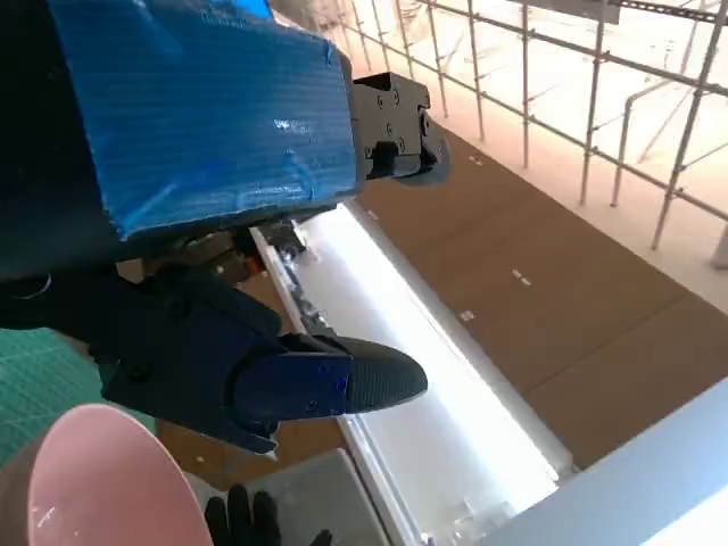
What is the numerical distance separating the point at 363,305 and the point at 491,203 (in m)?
1.01

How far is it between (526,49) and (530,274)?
1774mm

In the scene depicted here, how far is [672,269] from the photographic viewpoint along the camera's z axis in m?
2.36

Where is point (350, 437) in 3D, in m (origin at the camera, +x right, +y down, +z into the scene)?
(-0.050, 0.694, 1.913)

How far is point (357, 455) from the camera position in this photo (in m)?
1.87

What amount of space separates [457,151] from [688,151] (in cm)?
136.1

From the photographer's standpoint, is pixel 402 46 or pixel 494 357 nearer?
pixel 494 357

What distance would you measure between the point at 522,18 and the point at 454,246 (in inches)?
68.10

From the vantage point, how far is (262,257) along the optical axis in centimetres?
296.8

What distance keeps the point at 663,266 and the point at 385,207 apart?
5.424 feet

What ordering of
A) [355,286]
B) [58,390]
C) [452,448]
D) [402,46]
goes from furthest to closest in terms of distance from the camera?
[402,46] → [355,286] → [452,448] → [58,390]

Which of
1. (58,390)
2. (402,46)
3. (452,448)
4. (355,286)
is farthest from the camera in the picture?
(402,46)

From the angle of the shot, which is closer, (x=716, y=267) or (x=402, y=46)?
(x=716, y=267)

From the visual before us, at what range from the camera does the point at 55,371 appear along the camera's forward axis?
0.46 meters

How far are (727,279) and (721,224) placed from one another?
0.36 m

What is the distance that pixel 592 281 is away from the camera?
217.8 centimetres

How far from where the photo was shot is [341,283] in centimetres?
286.9

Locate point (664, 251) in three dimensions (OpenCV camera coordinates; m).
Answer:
(1.665, -0.131, 2.435)

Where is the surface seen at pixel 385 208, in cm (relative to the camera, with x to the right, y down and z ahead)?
(15.0, -45.0, 300.4)

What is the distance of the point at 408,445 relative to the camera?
2067mm

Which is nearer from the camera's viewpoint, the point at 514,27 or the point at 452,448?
the point at 452,448

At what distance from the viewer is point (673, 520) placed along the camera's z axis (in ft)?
2.70

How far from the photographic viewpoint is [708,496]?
2.721 feet
